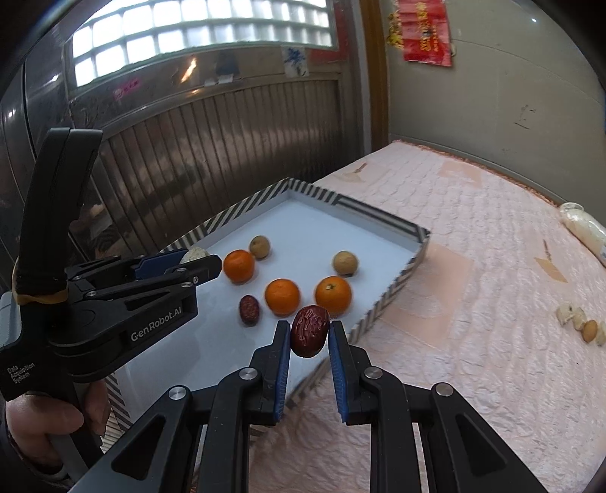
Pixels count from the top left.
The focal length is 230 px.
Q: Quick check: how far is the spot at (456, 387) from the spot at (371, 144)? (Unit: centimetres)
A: 75.5 cm
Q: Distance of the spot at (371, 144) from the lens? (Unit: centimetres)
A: 68.2 cm
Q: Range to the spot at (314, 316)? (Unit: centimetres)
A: 11.5 cm
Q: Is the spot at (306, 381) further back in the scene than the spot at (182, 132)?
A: no
